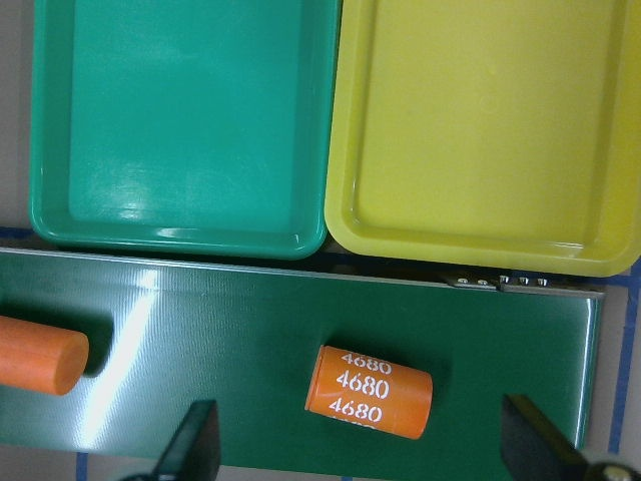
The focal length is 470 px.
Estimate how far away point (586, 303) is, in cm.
34.2
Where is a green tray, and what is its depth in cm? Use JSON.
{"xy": [183, 112], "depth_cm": 40.6}
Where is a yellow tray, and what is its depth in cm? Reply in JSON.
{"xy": [486, 147], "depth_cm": 40.2}
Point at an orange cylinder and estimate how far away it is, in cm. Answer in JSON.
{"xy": [362, 390], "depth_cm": 32.2}
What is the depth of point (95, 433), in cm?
35.9
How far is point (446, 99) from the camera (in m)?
0.400
